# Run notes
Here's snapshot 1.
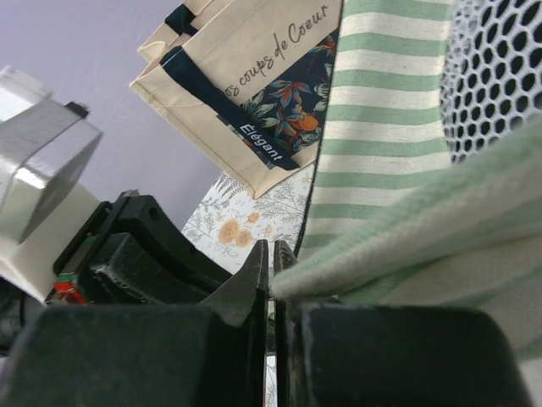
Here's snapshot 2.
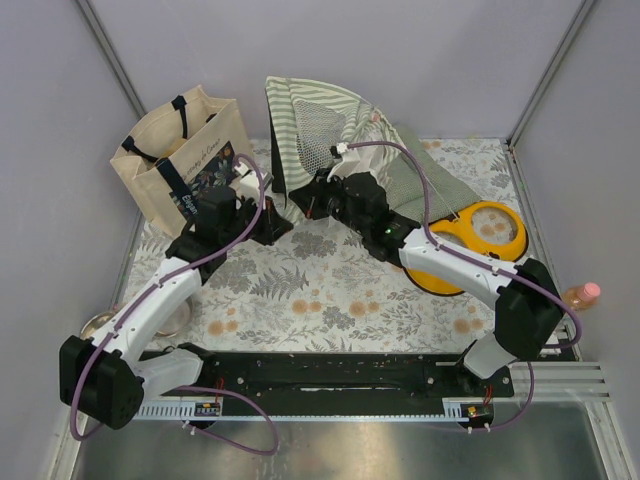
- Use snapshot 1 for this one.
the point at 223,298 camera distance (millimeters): 82
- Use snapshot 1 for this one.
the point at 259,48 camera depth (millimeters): 395
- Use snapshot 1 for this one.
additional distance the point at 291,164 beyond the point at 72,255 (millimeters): 392
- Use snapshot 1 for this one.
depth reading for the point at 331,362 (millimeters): 31
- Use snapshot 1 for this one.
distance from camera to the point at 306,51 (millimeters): 411
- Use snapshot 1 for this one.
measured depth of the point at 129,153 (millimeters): 598
